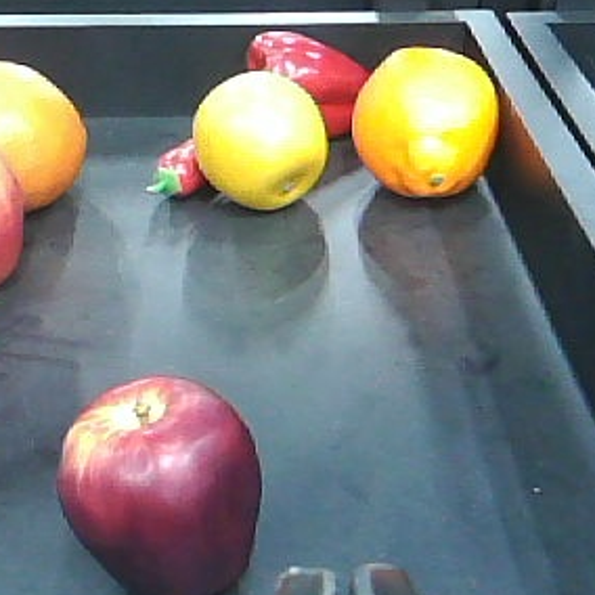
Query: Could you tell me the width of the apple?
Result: It's about 8.7 centimetres across.
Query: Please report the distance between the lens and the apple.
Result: Estimated at 35.7 centimetres.
